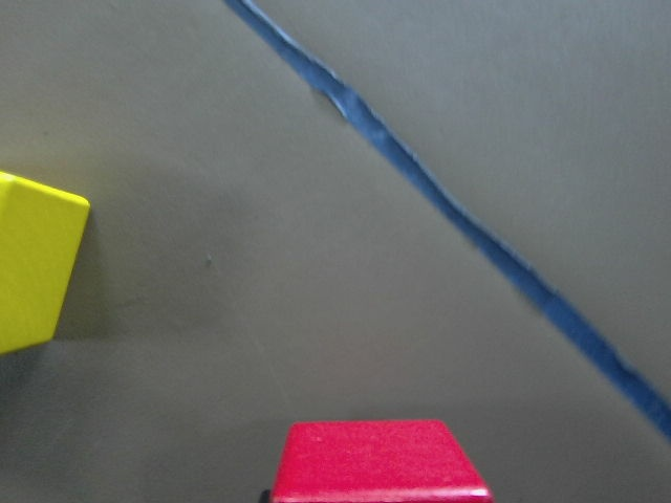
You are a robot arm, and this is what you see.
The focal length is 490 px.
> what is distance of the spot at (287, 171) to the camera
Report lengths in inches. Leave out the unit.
6.8
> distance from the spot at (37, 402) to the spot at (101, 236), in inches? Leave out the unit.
2.4
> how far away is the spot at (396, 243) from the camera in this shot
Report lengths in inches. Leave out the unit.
6.9
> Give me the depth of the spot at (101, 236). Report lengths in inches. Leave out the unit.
6.6
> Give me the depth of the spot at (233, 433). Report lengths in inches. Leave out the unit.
6.6
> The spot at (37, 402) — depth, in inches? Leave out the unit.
6.4
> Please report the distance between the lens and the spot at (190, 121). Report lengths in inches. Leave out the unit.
6.7
